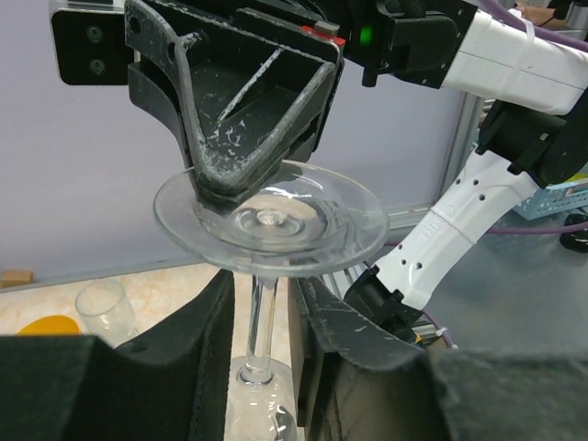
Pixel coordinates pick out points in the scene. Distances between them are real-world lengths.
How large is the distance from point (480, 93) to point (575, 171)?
0.169 m

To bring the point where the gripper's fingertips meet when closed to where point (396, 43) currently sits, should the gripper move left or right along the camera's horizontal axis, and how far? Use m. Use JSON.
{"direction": "right", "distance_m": 0.074}

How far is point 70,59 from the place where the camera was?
0.677ft

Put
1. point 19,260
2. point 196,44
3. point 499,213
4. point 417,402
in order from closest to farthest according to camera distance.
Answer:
point 417,402 → point 196,44 → point 499,213 → point 19,260

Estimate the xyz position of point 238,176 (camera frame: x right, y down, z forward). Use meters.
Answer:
(-0.017, -0.014, 0.122)

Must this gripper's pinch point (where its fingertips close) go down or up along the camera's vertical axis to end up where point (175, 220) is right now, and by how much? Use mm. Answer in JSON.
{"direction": "up", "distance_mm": 19}

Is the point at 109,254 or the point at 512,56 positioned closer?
the point at 512,56

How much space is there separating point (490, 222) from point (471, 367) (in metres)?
0.468

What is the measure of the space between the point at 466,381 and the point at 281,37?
0.535 ft

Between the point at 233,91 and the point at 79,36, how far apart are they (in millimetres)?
107

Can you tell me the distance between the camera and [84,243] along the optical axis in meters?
0.746

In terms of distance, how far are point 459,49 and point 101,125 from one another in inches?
20.96

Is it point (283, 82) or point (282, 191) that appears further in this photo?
point (283, 82)

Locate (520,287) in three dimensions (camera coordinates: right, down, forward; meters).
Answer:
(0.376, 0.111, 0.686)

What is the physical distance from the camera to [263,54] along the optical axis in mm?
169

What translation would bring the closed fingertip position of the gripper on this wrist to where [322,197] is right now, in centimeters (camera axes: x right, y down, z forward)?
(2.0, -2.7, -1.3)

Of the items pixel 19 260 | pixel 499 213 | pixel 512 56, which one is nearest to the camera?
pixel 512 56

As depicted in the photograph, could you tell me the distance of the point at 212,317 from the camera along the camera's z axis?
0.092 meters

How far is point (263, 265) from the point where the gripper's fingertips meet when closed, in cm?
4.7

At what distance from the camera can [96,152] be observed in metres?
0.636

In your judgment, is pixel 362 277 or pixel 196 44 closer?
pixel 196 44

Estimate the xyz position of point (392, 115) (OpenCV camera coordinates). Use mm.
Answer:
(173, -186, 714)

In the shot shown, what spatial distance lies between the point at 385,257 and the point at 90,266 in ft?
1.967

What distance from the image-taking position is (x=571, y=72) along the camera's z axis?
0.360m

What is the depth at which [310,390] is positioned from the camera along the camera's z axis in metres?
0.088

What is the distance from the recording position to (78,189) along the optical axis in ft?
2.207

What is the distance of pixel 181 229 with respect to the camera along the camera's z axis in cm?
10.7
